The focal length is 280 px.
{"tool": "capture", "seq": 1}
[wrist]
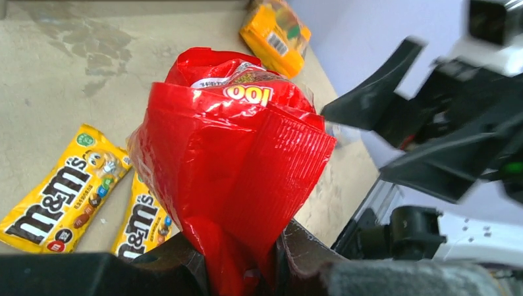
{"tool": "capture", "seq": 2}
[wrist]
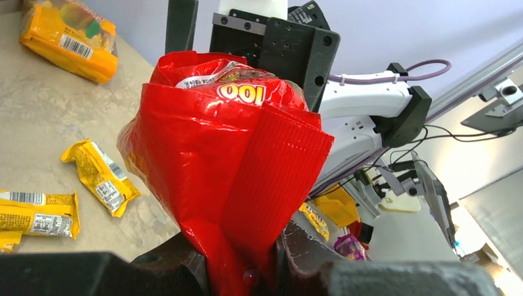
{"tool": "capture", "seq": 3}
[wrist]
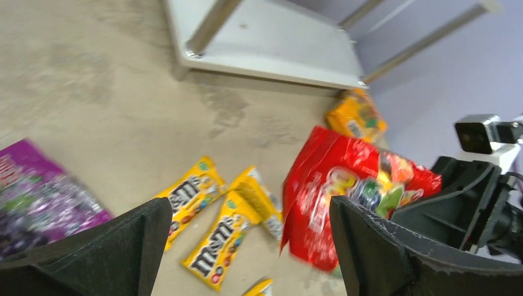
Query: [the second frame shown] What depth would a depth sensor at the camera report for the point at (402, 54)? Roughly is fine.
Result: 69 centimeters
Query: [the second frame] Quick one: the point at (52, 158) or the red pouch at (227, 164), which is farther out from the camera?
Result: The point at (52, 158)
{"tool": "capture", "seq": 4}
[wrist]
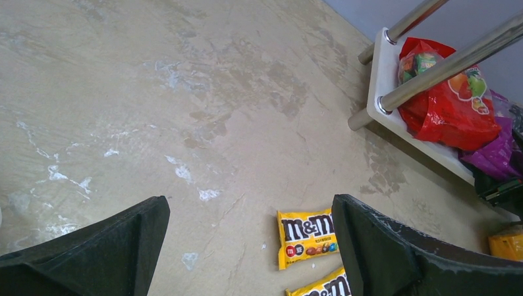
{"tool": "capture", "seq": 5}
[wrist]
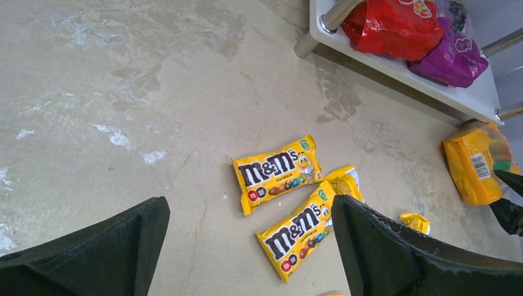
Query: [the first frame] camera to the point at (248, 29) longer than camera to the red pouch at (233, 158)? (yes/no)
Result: Yes
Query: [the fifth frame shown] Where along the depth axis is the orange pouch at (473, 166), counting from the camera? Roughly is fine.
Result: 50 centimeters
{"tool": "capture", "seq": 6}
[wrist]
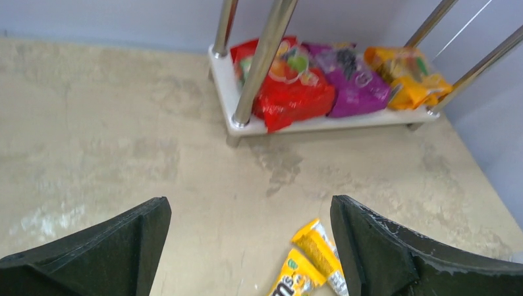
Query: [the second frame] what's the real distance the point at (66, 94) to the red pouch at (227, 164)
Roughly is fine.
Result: 50 centimeters
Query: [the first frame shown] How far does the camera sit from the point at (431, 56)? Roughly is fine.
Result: 62 centimeters
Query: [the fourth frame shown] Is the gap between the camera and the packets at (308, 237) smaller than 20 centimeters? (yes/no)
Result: No
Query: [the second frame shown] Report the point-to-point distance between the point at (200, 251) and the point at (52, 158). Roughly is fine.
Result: 40 centimeters
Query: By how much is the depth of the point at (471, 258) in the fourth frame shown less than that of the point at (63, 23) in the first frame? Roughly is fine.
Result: 27 centimeters
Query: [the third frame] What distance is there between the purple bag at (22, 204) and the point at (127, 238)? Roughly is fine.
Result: 21 centimeters
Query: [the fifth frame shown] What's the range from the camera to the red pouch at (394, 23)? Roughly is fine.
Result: 36 centimeters
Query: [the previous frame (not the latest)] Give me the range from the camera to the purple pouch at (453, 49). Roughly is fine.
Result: 43 centimeters
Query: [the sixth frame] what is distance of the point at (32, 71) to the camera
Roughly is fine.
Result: 47 centimeters
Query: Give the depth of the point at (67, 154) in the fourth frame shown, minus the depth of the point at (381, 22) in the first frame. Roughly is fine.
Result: -39 centimeters
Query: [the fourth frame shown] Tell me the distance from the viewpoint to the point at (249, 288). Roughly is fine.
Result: 30 centimeters
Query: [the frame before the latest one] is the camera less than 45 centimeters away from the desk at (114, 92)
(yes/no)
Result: Yes
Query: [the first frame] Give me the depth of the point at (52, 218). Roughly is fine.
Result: 24 centimeters
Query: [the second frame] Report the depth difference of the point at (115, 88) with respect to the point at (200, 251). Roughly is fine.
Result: 48 centimeters
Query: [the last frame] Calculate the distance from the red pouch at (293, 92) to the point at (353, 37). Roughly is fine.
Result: 38 centimeters
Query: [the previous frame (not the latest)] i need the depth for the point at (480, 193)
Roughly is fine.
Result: 50 centimeters
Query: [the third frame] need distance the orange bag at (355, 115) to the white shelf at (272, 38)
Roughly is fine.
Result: 24 centimeters
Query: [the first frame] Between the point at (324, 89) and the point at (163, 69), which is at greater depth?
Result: The point at (324, 89)
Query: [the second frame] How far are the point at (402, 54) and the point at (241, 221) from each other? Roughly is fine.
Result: 74 centimeters
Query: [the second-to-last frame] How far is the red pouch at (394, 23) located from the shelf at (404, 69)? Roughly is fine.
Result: 11 centimeters
